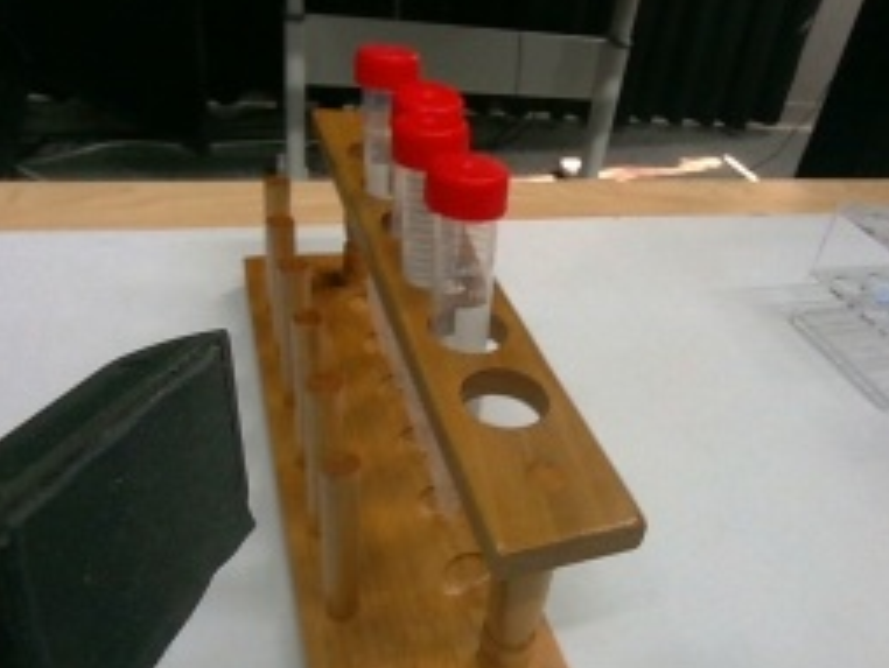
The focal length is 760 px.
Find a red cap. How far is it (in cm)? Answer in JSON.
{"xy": [467, 180], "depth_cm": 18.3}
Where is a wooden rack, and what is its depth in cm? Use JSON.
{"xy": [435, 533], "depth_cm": 24.0}
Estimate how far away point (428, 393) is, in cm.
18.9
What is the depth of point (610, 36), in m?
1.80
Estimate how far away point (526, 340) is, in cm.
21.3
